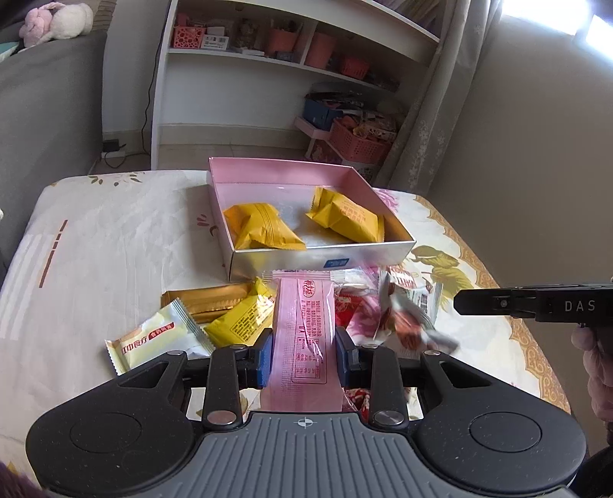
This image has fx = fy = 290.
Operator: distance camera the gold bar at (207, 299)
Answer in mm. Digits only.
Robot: 266
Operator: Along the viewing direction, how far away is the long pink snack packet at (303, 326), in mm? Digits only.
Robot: 141
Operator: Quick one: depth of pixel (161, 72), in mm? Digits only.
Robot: 559
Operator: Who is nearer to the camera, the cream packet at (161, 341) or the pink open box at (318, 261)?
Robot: cream packet
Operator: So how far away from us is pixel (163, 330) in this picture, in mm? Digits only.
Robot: 226
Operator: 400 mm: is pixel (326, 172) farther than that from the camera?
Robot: Yep
